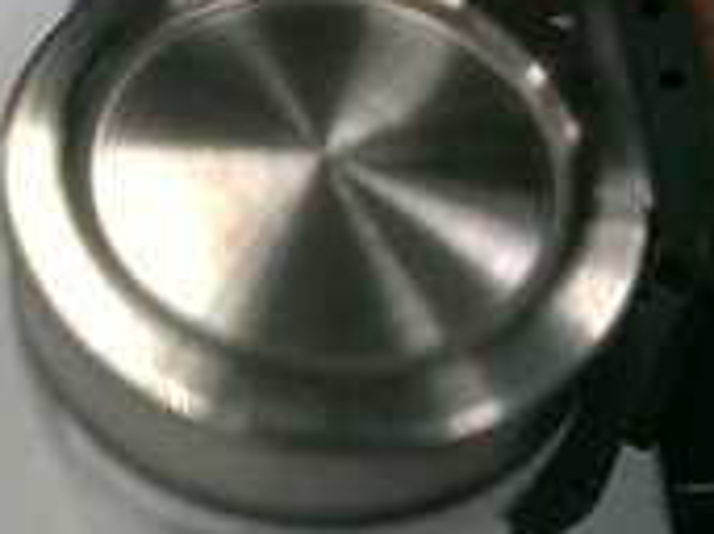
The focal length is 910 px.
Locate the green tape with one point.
Green tape not found.
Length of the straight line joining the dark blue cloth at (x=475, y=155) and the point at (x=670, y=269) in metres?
Dark blue cloth not found.
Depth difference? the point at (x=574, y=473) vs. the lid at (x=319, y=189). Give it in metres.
0.030
